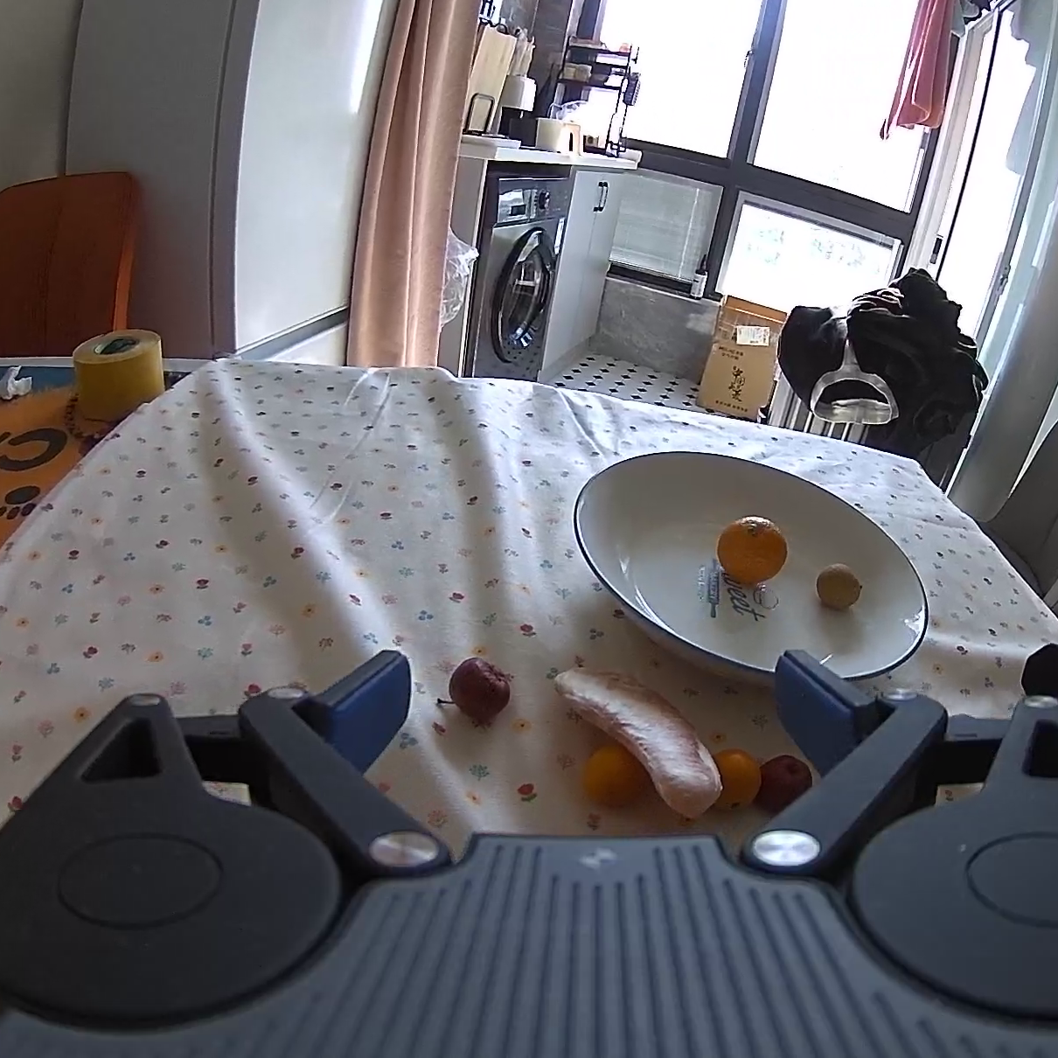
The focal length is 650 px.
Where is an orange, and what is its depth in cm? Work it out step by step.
Position in the image: (752, 546)
Endpoints: (724, 578), (775, 526)
Span in pixels = √((775 - 724)² + (578 - 526)²) = 73 px
Physical span ≈ 4.3 cm
Distance from the camera = focal length · physical span / span in pixels = 650 · 4.3 / 73 = 38.3 cm
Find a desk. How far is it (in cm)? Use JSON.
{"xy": [254, 516], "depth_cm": 33.7}
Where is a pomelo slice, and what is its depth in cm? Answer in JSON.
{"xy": [647, 739], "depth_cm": 23.5}
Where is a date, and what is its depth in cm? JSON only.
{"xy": [784, 783], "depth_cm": 24.5}
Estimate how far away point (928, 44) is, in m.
1.507
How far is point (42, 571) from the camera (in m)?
0.257
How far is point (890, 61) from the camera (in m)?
2.040
